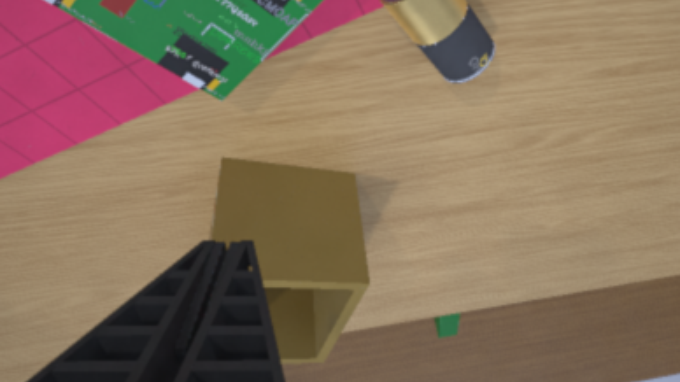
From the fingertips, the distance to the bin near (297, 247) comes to 19 centimeters.
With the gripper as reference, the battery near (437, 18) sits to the right.
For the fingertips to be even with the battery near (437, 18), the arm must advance 15 centimeters.
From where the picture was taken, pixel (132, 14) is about 22 centimeters away.
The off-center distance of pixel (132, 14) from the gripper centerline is 8 centimeters to the left.
